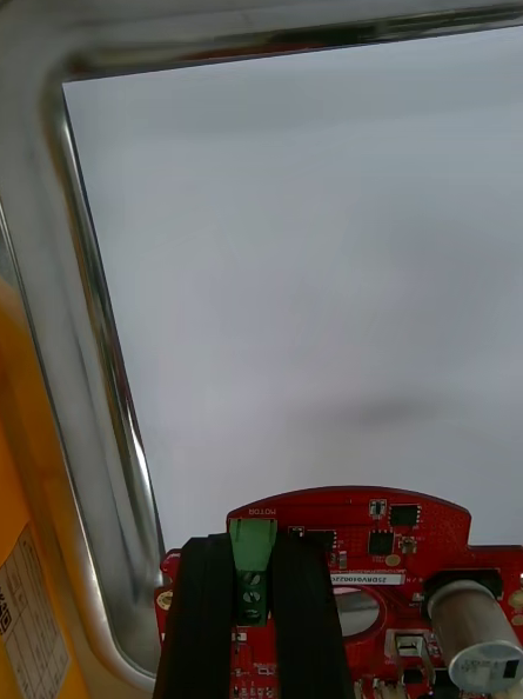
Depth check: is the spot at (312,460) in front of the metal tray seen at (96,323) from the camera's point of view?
no
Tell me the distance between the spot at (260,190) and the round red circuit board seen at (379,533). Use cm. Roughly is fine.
11 centimeters
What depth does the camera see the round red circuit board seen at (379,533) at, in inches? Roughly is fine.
4 inches
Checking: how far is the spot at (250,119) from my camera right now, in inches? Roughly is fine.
6 inches
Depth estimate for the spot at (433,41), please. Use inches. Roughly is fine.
6 inches
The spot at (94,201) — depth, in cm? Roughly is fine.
15 centimeters
